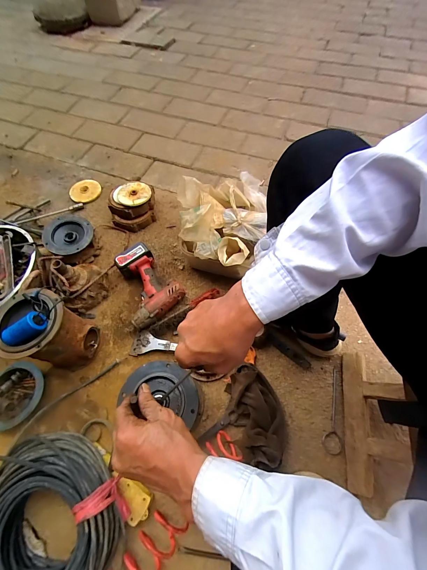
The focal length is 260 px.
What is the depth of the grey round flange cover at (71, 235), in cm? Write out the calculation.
Edge pixels: (41, 235), (94, 235)
Actual size across the line of sight ≈ 15.7 cm
Size in the image = 94 − 41 = 53 px
Depth = focal length × actual size ÷ size in the image = 260 × 15.7 ÷ 53 = 77.0 cm
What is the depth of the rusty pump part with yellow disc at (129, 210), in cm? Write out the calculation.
Edge pixels: (133, 181), (133, 233)
Actual size across the line of sight ≈ 17.3 cm
Size in the image = 233 − 181 = 52 px
Depth = focal length × actual size ÷ size in the image = 260 × 17.3 ÷ 52 = 86.5 cm
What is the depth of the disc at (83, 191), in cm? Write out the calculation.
Edge pixels: (68, 192), (101, 192)
Actual size across the line of sight ≈ 12.2 cm
Size in the image = 101 − 68 = 33 px
Depth = focal length × actual size ÷ size in the image = 260 × 12.2 ÷ 33 = 96.1 cm
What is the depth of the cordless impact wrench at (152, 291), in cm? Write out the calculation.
Edge pixels: (115, 256), (166, 314)
Actual size across the line of sight ≈ 21.7 cm
Size in the image = √((166 − 115)² + (314 − 256)²) = 77 px
Depth = focal length × actual size ÷ size in the image = 260 × 21.7 ÷ 77 = 73.3 cm
